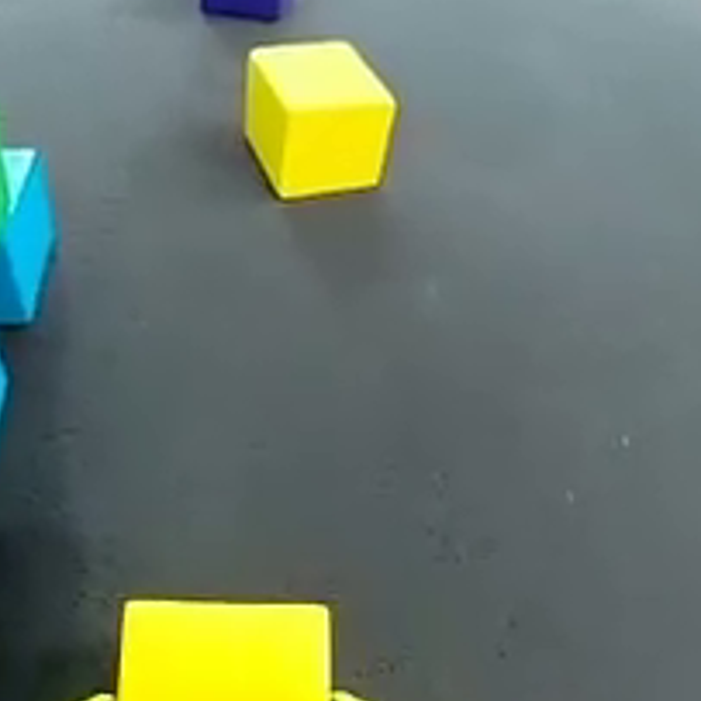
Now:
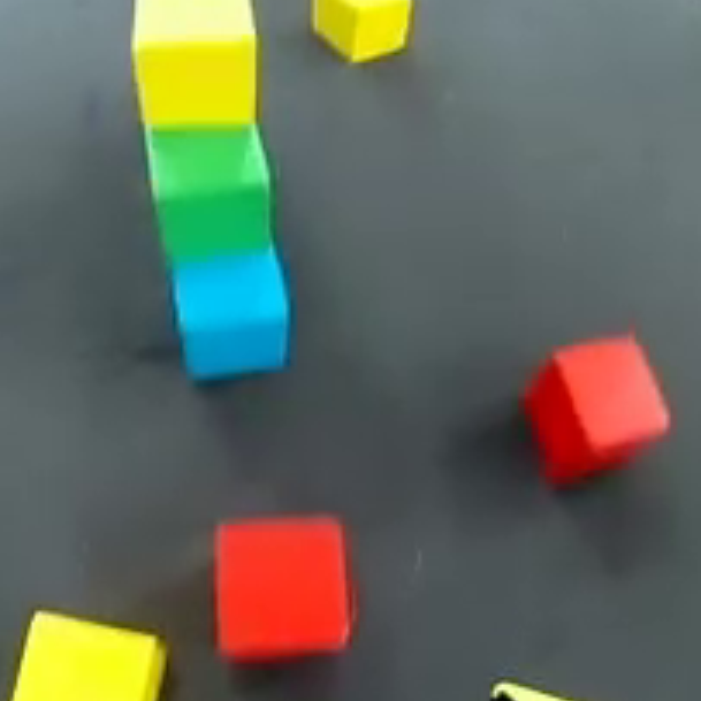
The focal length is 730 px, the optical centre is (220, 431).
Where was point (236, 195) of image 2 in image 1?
out of view
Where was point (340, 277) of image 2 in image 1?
[81, 600]
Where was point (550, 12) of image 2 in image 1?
[624, 170]
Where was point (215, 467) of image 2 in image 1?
out of view
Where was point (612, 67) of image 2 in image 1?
[698, 273]
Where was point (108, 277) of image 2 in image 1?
out of view
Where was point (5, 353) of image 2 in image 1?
out of view
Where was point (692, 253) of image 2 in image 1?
out of view
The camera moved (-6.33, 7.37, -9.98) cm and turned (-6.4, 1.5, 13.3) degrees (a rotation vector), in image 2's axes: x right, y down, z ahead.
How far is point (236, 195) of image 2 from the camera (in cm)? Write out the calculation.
Match in image 1: out of view, so can't triangulate
Estimated depth ≈ 18.0 cm
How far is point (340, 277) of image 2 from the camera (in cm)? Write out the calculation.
Match in image 1: (81, 600)
Lens distortion: small
With the camera's turn undone = (81, 600) rotated by (6.4, -1.5, -13.3) degrees = (97, 546)
Parallax in y = 546 − 277 = 269 px
Pixels from centre = 546 − 431 = 115 px
Depth = (focal length × move down − pixels from centre × move ahead) ÷ parallax = (730 × 7.37 − 115 × (-9.98)) ÷ 269 = (5380.1 − (-1147.7)) ÷ 269 = 6527.8 ÷ 269 = 24.3 cm
